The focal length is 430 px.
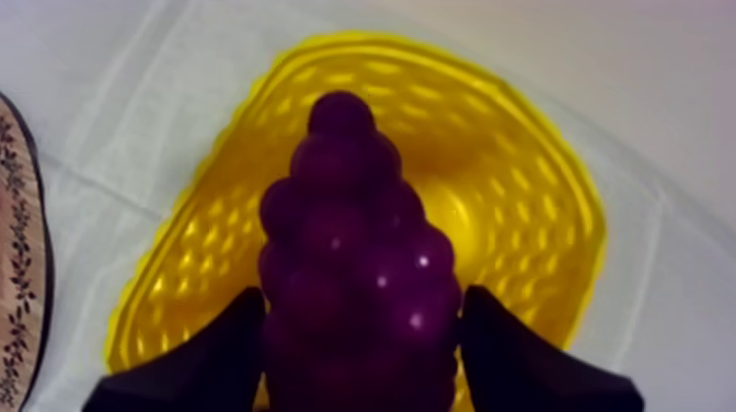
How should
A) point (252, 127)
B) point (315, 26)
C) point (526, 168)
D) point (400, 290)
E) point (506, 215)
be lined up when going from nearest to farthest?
point (400, 290)
point (252, 127)
point (526, 168)
point (506, 215)
point (315, 26)

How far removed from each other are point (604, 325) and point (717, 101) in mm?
205

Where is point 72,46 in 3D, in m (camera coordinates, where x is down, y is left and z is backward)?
(-0.123, 0.234, -0.247)

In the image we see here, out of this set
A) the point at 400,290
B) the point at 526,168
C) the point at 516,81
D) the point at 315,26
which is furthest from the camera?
the point at 516,81

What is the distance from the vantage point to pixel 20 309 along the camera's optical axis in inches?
8.09

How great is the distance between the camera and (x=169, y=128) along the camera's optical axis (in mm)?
253

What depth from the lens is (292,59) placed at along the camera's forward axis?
0.170 meters

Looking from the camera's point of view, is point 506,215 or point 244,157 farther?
point 506,215

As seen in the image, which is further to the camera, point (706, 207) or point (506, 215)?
point (706, 207)

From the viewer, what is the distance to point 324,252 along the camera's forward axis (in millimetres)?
104

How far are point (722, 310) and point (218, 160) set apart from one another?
0.451 m

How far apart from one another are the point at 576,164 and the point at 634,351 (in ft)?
0.670

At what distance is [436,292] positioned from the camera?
110mm

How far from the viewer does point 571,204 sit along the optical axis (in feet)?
0.663

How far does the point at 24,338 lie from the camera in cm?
20.3

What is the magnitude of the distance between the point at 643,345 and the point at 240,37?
0.395m

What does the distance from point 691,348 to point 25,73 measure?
2.020 ft

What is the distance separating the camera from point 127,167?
0.801ft

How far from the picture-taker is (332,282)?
10.3cm

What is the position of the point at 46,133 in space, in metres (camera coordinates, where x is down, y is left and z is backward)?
(-0.054, 0.239, -0.235)

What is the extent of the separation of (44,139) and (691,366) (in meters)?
0.571

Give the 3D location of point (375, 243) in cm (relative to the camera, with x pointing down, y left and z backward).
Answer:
(0.9, 0.1, -10.7)

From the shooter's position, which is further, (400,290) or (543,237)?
(543,237)
